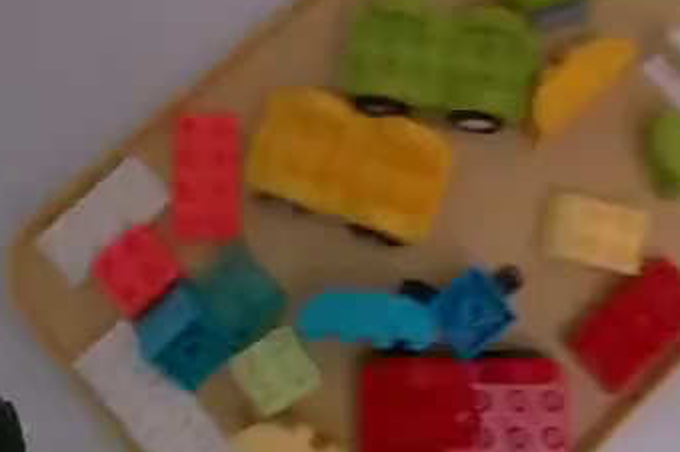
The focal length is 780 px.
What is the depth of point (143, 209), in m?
0.388
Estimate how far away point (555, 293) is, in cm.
38.8
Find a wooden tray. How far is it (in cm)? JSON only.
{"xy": [79, 341], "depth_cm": 37.8}
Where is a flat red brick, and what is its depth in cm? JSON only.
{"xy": [205, 177], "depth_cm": 39.2}
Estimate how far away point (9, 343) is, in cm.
38.3
